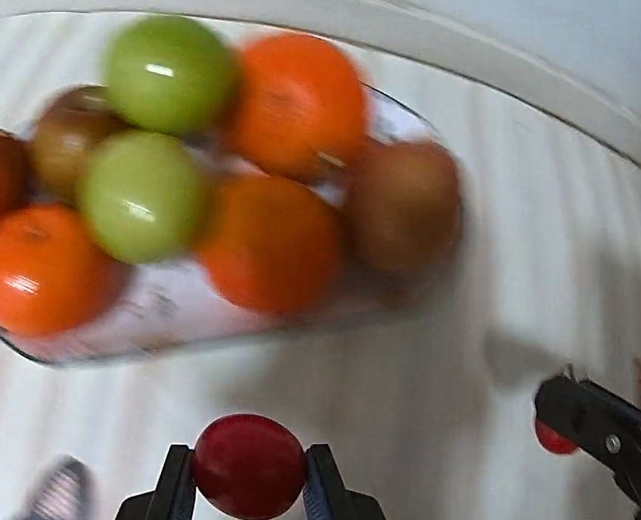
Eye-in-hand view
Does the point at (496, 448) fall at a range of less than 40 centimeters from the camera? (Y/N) Y
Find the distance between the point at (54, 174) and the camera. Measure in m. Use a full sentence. Relative to the camera, the point at (54, 174) sits at a depth of 0.178 meters.
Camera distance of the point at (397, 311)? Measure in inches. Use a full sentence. Seen from the camera, the point at (397, 311) lies at a depth of 9.6 inches.
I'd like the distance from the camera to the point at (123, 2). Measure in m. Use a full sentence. The camera is separated from the point at (123, 2) by 0.296 meters.
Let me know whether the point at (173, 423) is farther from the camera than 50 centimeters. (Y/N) N
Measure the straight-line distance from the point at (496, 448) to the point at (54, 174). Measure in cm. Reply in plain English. Straight-line distance, the point at (496, 448) to the point at (54, 174): 26.8 centimeters.
